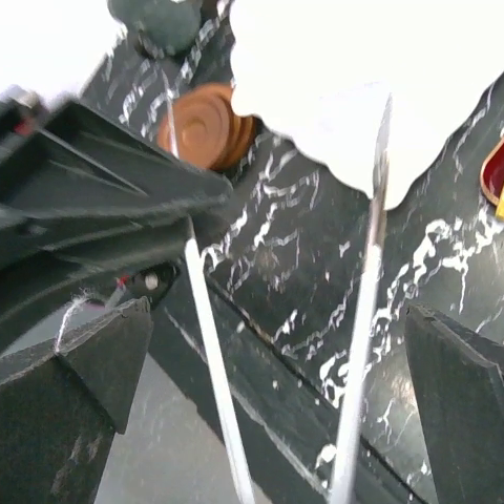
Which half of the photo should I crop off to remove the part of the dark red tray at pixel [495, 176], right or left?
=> Right.
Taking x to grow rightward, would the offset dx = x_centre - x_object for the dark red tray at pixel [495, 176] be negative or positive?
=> Negative.
